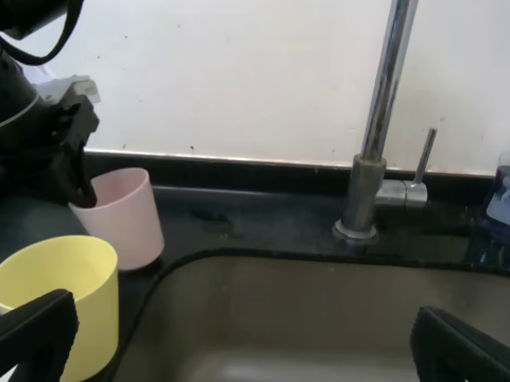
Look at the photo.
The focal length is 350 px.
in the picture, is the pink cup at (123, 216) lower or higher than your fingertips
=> higher
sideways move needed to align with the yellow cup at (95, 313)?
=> left: 9.9 centimetres
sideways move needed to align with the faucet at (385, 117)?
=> right: 14.4 centimetres
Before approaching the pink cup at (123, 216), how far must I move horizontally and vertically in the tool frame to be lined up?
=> left: 11.1 centimetres, down: 8.8 centimetres
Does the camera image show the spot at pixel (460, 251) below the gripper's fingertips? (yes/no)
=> no
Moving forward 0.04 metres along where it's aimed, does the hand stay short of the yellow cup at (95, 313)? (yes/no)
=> yes
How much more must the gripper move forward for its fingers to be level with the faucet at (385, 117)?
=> 29.6 centimetres
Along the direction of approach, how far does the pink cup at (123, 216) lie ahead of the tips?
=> 19.1 centimetres
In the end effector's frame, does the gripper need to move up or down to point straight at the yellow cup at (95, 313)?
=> down
